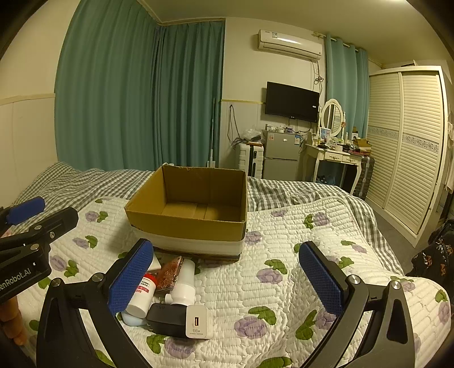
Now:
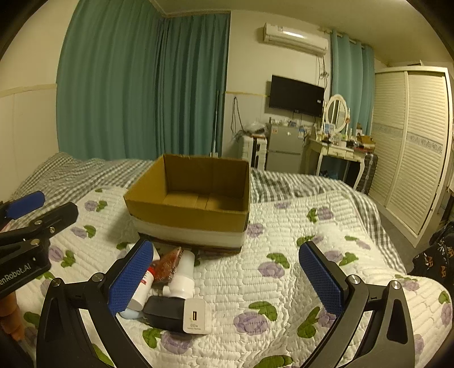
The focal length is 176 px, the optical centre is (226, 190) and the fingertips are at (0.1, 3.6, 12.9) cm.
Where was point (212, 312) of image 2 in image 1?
[213, 318]
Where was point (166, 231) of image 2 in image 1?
[166, 241]
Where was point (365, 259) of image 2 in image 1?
[361, 263]
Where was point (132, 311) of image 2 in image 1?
[135, 318]
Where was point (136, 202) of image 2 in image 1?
[137, 213]
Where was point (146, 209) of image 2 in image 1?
[147, 220]
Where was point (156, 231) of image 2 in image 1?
[157, 241]
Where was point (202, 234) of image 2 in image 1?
[201, 243]
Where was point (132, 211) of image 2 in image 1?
[132, 222]
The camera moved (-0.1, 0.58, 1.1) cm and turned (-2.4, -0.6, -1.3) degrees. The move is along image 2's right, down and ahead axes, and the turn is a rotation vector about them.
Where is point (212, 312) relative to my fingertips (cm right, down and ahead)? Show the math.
Same point in image 1: (213, 318)
Lens distortion: too large to triangulate
Estimated depth ~ 21.6 cm
Right of the camera ~ -2.2 cm
Down from the camera ~ 18.5 cm
From the fingertips = (right, down, depth) - fingertips = (-2.2, 18.5, 21.6) - (0.1, 3.6, 12.9) = (-2.3, 14.9, 8.7) cm
Between the fingers? no
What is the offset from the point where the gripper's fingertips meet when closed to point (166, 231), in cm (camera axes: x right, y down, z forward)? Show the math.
Same point in image 1: (166, 241)
Lens distortion: small
Corrected for the turn = (166, 241) rotated by (2.4, 0.6, 1.3) degrees = (168, 232)
Parallax in x = 168 - 166 = 2 px, too small to triangulate
Estimated depth ~ 29.6 cm
Right of the camera ~ -10.9 cm
Down from the camera ~ 7.5 cm
From the fingertips = (right, down, depth) - fingertips = (-10.9, 7.5, 29.6) - (0.1, 3.6, 12.9) = (-11.0, 3.9, 16.7) cm
Between the fingers? no
